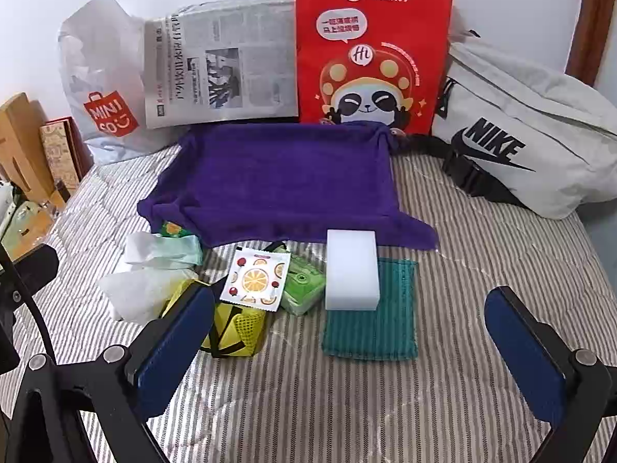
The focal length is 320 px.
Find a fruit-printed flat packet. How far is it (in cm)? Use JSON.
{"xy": [256, 278], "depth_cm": 30.3}
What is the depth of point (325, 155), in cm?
50.8
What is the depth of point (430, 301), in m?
0.328
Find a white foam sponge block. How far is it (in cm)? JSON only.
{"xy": [352, 270], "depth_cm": 30.1}
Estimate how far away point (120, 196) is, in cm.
43.7
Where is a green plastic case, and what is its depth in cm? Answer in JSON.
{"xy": [304, 286], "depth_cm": 30.6}
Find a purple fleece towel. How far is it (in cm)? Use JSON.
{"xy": [282, 185], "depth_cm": 45.4}
